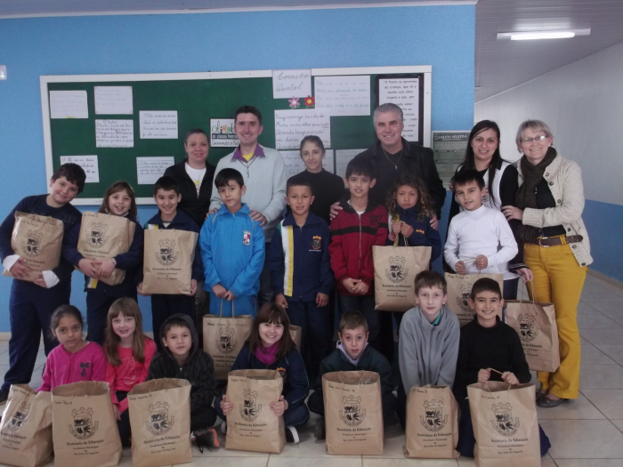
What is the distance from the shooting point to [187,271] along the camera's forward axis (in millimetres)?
2654

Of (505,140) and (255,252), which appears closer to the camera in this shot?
(255,252)

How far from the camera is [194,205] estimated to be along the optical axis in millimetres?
3213

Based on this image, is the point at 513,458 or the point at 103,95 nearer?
the point at 513,458

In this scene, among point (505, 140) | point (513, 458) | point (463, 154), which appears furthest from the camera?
point (505, 140)

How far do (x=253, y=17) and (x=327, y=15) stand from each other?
0.53 meters

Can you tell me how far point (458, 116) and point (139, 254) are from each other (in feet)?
7.68

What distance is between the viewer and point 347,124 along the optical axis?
140 inches

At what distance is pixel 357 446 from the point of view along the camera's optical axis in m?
2.19

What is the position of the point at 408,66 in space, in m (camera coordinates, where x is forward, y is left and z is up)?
(3.47, -0.68, 1.17)

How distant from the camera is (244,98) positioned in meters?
3.56

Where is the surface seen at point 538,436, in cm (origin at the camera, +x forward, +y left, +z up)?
(204, -93, -84)

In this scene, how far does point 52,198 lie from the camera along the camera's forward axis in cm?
279

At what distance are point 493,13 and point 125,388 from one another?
14.5ft

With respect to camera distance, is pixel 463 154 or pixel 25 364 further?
pixel 463 154

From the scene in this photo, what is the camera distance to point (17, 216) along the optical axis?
2621 mm

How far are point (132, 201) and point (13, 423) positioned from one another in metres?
1.23

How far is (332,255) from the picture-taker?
2777 millimetres

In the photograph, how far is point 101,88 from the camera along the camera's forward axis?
3.60 m

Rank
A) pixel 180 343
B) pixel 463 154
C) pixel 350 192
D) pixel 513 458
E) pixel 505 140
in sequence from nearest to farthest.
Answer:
pixel 513 458 < pixel 180 343 < pixel 350 192 < pixel 463 154 < pixel 505 140

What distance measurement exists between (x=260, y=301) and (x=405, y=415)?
49.4 inches

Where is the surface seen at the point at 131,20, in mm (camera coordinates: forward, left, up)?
(3549, 1290, 1528)

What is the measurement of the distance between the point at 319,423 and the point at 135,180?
2.27m
